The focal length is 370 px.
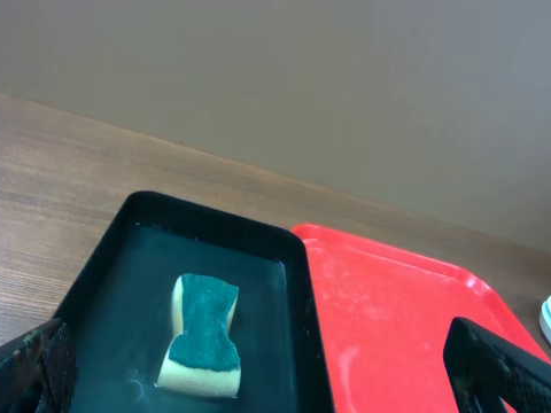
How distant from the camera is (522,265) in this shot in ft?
2.180

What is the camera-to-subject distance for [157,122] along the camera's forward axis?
57.3 cm

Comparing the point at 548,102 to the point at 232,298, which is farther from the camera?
the point at 548,102

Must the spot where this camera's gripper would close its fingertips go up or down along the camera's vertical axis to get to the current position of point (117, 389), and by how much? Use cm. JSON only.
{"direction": "down", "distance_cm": 8.4}

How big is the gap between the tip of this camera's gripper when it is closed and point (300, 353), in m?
0.228

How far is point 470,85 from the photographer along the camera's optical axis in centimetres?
58.1

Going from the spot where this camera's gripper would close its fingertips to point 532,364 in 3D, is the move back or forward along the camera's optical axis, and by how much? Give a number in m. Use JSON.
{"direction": "back", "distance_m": 0.025}

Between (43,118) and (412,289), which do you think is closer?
(412,289)

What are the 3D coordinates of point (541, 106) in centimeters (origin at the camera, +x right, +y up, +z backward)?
(42.4, 16.0, -60.7)

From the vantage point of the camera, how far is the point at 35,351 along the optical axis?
3.07 inches

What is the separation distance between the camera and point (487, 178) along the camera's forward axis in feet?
2.207

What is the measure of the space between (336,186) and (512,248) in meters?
0.366

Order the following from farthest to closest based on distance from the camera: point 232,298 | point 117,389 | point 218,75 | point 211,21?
point 218,75, point 211,21, point 232,298, point 117,389

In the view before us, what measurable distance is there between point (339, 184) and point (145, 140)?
33.0cm

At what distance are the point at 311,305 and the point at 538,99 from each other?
538mm

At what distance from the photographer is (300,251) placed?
1.282ft

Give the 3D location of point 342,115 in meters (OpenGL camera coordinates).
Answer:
(0.105, 0.143, -0.590)

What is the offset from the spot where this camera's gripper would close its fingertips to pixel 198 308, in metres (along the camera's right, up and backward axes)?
(-0.054, -0.044, -0.187)

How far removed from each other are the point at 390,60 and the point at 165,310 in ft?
1.536

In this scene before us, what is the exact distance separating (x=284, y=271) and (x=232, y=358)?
0.158 meters

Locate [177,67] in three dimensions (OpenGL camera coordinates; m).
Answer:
(-0.142, 0.202, -0.534)

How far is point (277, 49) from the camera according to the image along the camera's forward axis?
20.95 inches

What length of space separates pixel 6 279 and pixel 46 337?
250mm

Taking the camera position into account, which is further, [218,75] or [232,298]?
[218,75]

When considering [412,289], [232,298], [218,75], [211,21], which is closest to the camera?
[232,298]

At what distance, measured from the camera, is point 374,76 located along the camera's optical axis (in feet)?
1.847

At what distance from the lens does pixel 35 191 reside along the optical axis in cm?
37.5
